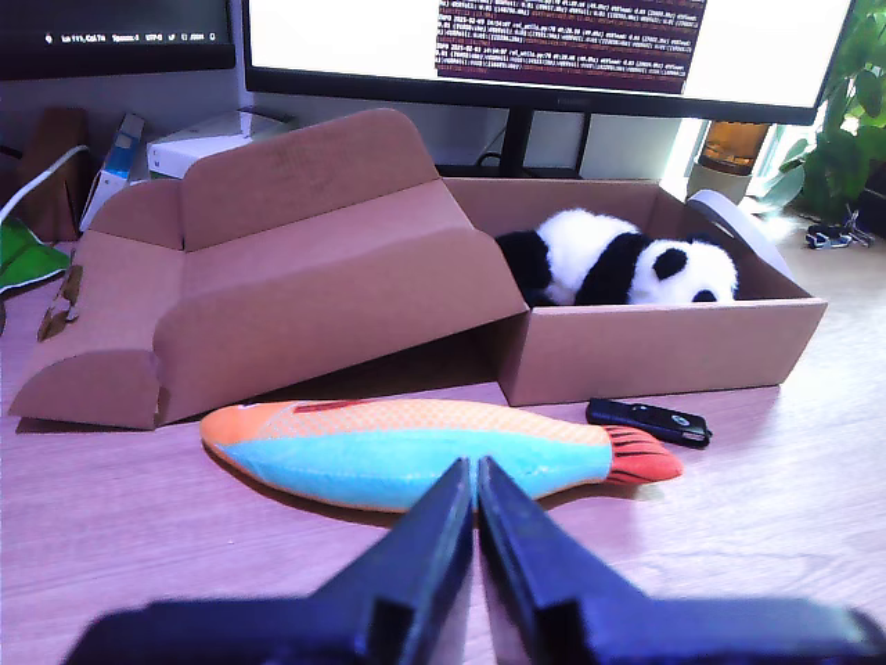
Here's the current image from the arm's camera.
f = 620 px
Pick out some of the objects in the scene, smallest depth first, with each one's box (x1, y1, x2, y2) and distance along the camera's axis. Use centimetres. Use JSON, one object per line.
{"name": "fish plush toy", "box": [201, 399, 682, 513], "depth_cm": 26.6}
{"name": "cardboard box", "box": [447, 179, 826, 406], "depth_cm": 35.5}
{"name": "black car key", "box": [586, 399, 713, 449], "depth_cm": 36.1}
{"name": "computer monitor", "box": [0, 0, 235, 80], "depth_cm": 40.4}
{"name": "green fabric", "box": [0, 218, 69, 294], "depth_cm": 42.4}
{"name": "cardboard box", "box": [10, 111, 526, 429], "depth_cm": 42.5}
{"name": "panda plush toy", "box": [496, 209, 738, 306], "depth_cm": 43.4}
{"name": "cardboard box", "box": [17, 107, 96, 242], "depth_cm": 46.9}
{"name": "white box", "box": [147, 111, 295, 179], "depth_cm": 48.6}
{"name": "computer monitor", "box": [242, 0, 851, 173], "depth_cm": 59.9}
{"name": "green plant", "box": [775, 0, 886, 223], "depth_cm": 70.5}
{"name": "brown bottle", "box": [698, 121, 770, 176], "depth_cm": 70.6}

